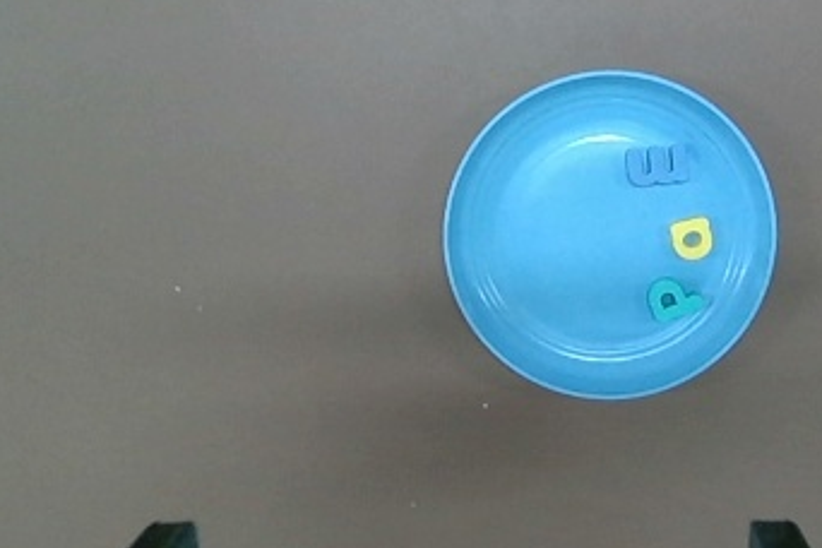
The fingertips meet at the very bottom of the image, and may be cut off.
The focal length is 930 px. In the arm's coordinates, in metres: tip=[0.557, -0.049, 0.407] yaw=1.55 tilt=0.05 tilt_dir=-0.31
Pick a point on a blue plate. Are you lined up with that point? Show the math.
Blue plate: at (544, 241)
Spot straight below the gripper: (530, 200)
Gap right in the picture: about 0.009 m
Gap up in the picture: about -0.025 m
Picture right, in the arm's axes = (cos(yaw), sin(yaw)) = (cos(1.55), sin(1.55)) = (0.021, 1.000)
Picture up, in the arm's axes = (-sin(yaw), cos(yaw)) = (-1.000, 0.021)
Move = gap right * picture right + gap up * picture up = 0.009 * (0.021, 1.000) + (-0.025) * (-1.000, 0.021) = (0.025, 0.008) m
Goal = tip + move = (0.557, -0.049) + (0.025, 0.008) = (0.582, -0.041) m
Length of the move = sqrt(0.025^2 + 0.008^2) = 0.026 m
Lined up (within 0.02 m)? 0.026 >= 0.02, so no
